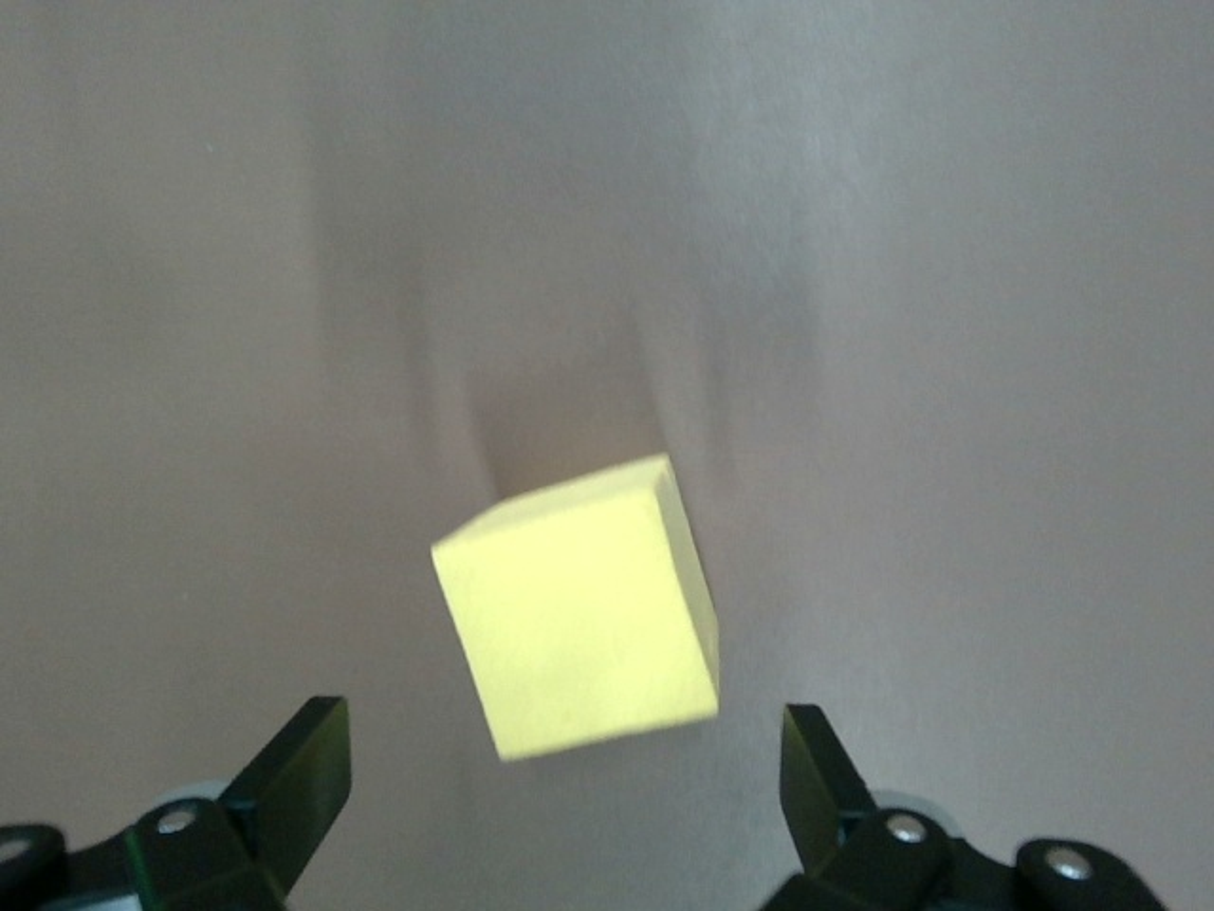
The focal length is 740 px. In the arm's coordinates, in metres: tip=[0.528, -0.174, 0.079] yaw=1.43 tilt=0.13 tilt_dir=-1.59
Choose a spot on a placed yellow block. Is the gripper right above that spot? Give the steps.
Placed yellow block: pixel (575, 589)
Spot straight below the gripper: (584, 698)
Gap right in the picture: about -0.002 m
Gap up in the picture: about 0.029 m
Picture right, in the arm's axes = (cos(yaw), sin(yaw)) = (cos(1.43), sin(1.43)) = (0.140, 0.990)
Picture up, in the arm's axes = (-sin(yaw), cos(yaw)) = (-0.990, 0.140)
Move = gap right * picture right + gap up * picture up = -0.002 * (0.140, 0.990) + 0.029 * (-0.990, 0.140) = (-0.029, 0.002) m
New position = tip + move = (0.528, -0.174) + (-0.029, 0.002) = (0.499, -0.172) m
Length of the move = sqrt((-0.029)^2 + 0.002^2) = 0.029 m
Lined up (within 0.02 m)? 0.029 >= 0.02, so no
